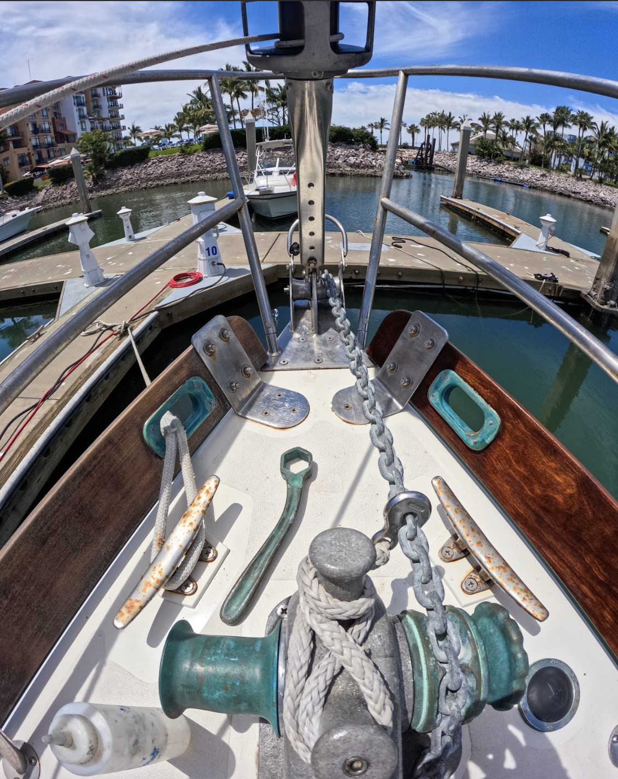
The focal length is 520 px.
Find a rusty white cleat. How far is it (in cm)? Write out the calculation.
Position in the image: (168, 556)
Endpoints: (120, 627), (218, 477)
Size in the image = sqrt((218 - 120)^2 + (627 - 477)^2) = 179 px
Actual size ≈ 21.0 cm
Distance from the camera = focal length * actual size / size in the image = 520 * 21.0 / 179 = 61.0 cm
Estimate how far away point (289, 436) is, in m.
0.82
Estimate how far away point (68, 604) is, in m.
0.60
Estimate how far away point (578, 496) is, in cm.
60.7
